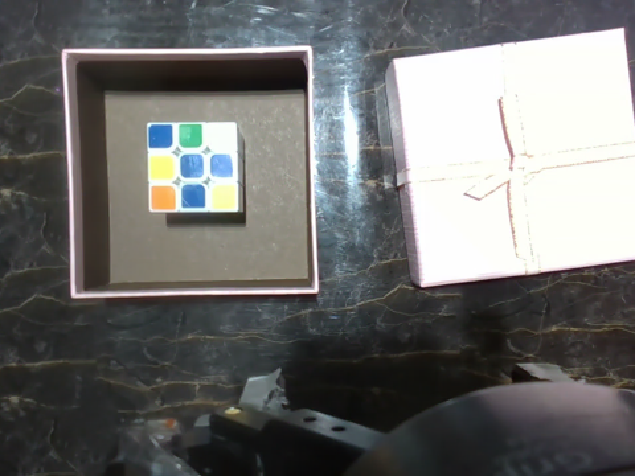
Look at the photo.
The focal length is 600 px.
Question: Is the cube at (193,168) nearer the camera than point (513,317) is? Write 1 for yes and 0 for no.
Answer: 1

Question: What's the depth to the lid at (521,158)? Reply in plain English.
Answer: Close to 15.4 inches.

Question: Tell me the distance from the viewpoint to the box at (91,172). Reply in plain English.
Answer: Roughly 15.1 inches.

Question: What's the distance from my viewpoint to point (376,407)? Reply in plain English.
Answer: 16.8 inches.

